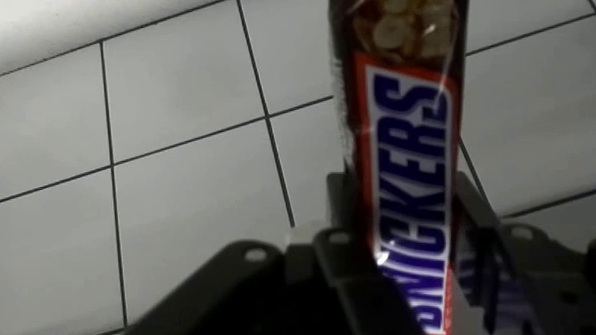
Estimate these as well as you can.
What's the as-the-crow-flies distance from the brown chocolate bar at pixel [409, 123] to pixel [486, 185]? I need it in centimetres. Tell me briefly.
Straight line: 50.8cm.
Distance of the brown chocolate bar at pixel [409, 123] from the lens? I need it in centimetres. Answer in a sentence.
It's about 13.5cm away.
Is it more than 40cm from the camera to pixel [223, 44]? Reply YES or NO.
YES
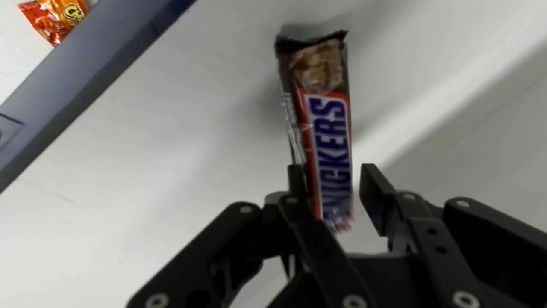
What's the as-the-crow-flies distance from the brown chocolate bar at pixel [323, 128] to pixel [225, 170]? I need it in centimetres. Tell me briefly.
Straight line: 8.2cm.
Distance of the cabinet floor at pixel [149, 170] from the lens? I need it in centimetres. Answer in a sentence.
It's about 16.5cm away.
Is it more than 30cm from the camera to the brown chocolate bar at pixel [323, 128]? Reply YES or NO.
NO
